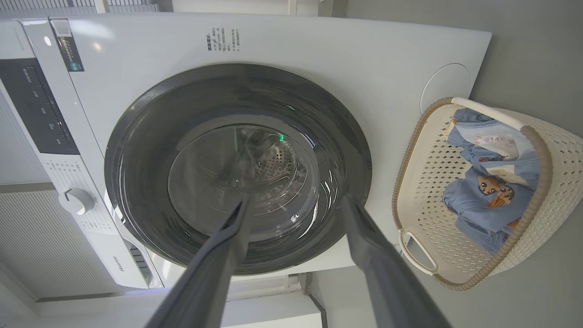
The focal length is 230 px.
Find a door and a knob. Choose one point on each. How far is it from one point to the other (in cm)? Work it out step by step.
Door: at (137, 137), depth: about 31.5 cm
Knob: at (77, 200), depth: about 38.5 cm
Gap across the image: about 19.1 cm
Depth gap = 38.5 - 31.5 = 7.0 cm
Total distance = sqrt(gap across the image^2 + depth gap^2) = sqrt(19.1^2 + 7.0^2) = 20.3 cm
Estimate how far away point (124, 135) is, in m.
0.31
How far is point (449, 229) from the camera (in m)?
0.45
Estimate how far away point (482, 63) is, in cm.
38.4
